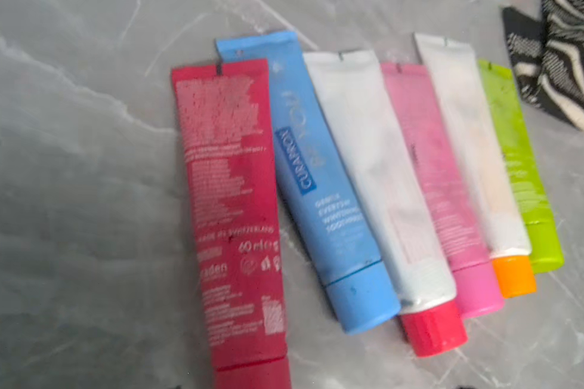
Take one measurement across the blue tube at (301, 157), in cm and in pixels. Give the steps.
True span ≈ 14.6 cm
Opposite edges: (254, 36), (368, 329)
Span in pixels = √((368 - 254)² + (329 - 36)²) = 314 px
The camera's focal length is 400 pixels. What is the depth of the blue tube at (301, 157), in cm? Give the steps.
Distance = focal length · true span / span in pixels = 400 · 14.6 / 314 = 18.6 cm
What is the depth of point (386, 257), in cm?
19.1
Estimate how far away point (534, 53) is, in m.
0.336
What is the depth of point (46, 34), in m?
0.168
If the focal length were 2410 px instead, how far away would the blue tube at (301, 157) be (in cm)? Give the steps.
Distance = focal length · true span / span in pixels = 2410 · 14.6 / 314 = 112.1 cm
